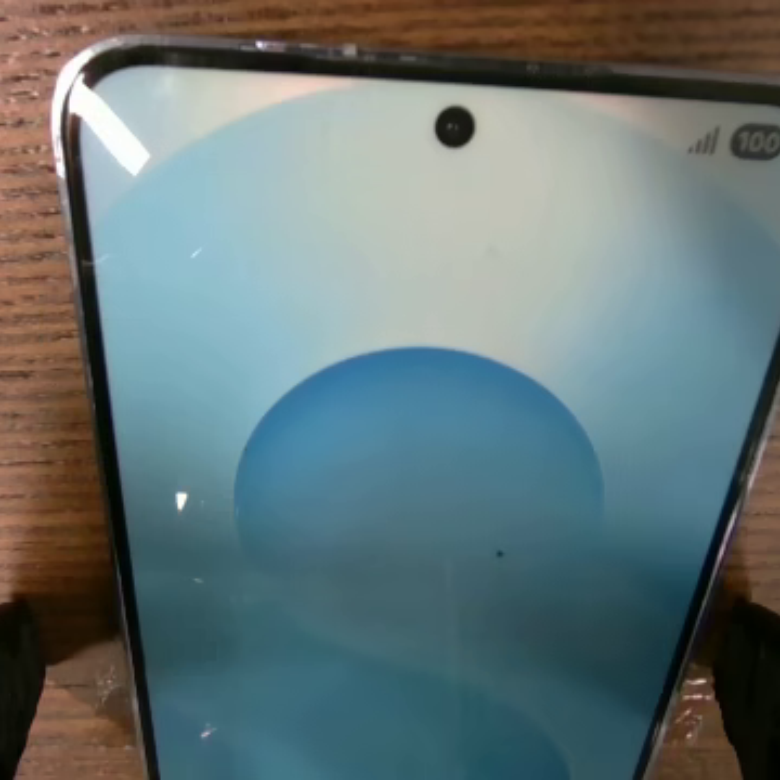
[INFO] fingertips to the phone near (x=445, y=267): 5.3cm
